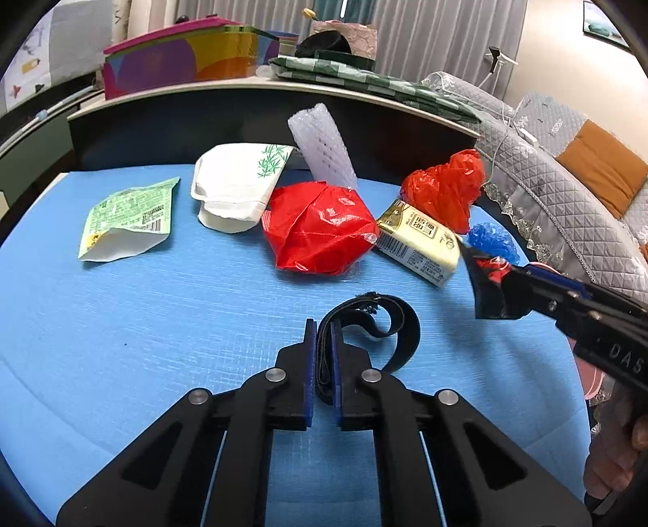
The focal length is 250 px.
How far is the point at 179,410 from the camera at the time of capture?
0.056 metres

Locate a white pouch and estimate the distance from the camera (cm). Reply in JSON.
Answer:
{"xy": [239, 187], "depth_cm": 17.9}

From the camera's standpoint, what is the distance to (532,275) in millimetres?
105

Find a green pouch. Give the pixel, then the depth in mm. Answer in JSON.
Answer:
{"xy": [130, 219], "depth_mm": 159}

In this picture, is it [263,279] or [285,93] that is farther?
[285,93]

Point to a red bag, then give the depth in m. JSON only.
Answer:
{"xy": [320, 229], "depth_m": 0.162}

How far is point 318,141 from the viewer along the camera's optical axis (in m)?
0.184

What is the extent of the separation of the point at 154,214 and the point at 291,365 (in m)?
0.170

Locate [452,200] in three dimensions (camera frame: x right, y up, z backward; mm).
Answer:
(114, 56, -195)

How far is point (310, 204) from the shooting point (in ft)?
0.551

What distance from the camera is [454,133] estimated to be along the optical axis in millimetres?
231

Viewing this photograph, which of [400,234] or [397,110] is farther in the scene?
[397,110]

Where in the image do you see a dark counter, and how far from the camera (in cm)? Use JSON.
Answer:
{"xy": [243, 118], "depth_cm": 22.5}

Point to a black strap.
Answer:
[385,324]

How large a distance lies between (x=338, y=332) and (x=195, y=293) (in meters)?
0.100

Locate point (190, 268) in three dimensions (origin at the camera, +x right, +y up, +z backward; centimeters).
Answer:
(-9.5, -0.3, -16.0)

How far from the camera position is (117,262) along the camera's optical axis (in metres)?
0.148

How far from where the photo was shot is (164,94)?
0.191 metres

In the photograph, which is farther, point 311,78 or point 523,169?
point 523,169

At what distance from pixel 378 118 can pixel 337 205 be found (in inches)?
5.36

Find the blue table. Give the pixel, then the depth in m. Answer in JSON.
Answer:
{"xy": [162, 324], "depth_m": 0.127}

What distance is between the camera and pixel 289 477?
0.086 meters

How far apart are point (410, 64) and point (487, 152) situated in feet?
4.272
